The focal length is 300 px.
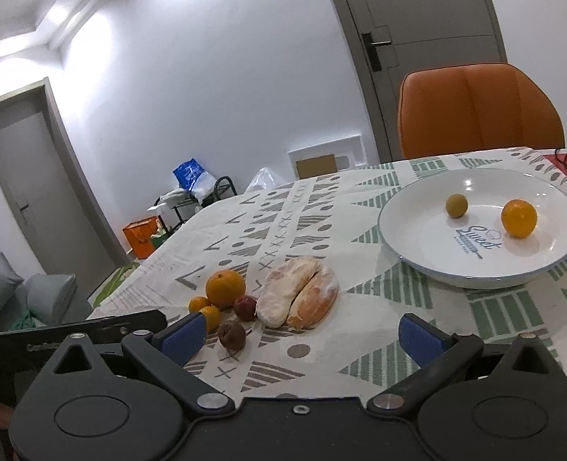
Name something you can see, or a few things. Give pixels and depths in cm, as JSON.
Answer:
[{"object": "white plate", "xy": [421, 235], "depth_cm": 28.5}, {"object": "small green fruit", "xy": [456, 205], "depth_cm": 28.2}, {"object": "orange chair", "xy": [480, 110], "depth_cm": 61.2}]

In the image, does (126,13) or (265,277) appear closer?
(265,277)

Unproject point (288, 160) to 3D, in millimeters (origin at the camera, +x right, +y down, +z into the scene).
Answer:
(29, -436, 1840)

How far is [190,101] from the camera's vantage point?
5.968ft

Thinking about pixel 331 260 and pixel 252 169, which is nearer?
pixel 331 260

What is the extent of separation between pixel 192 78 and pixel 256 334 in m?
1.923

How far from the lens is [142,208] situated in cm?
242.7

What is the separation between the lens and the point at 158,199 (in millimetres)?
2116

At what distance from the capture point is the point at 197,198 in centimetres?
190.6

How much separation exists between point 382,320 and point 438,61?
63.55 inches

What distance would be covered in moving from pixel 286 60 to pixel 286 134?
460 mm

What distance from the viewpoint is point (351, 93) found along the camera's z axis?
4.995ft

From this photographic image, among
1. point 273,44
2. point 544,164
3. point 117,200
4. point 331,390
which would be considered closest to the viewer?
point 331,390

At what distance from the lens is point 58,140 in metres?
2.045

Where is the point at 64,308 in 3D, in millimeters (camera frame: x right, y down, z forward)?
(-1171, 396, 1241)

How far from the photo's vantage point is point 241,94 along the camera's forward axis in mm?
1708

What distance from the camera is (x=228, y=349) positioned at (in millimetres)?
243

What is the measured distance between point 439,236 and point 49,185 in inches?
112.37
